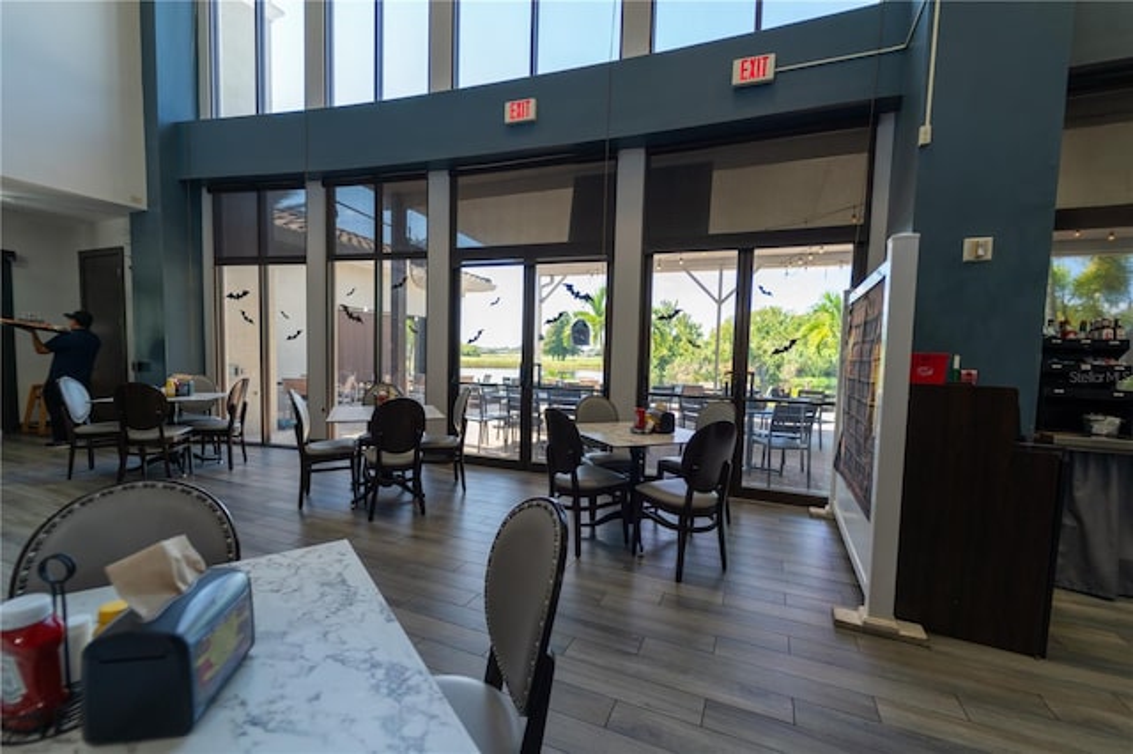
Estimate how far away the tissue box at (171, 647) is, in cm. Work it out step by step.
Edges: (81, 711), (254, 622)
Physical size ≈ 27.8 cm
Apparent size = √((254 - 81)² + (711 - 622)²) = 195 px
Focal length ≈ 470 px
Distance = focal length · physical size / apparent size = 470 · 27.8 / 195 = 67.0 cm
